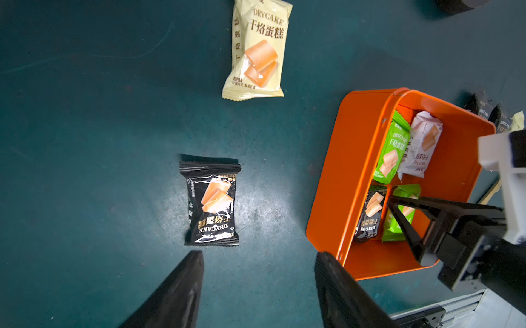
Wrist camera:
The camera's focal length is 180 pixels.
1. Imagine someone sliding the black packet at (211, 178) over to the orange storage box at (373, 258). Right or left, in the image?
right
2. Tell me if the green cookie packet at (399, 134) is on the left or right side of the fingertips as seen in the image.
right
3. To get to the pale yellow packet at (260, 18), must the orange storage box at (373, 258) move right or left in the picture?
left
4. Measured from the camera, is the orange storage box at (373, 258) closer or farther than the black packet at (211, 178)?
farther
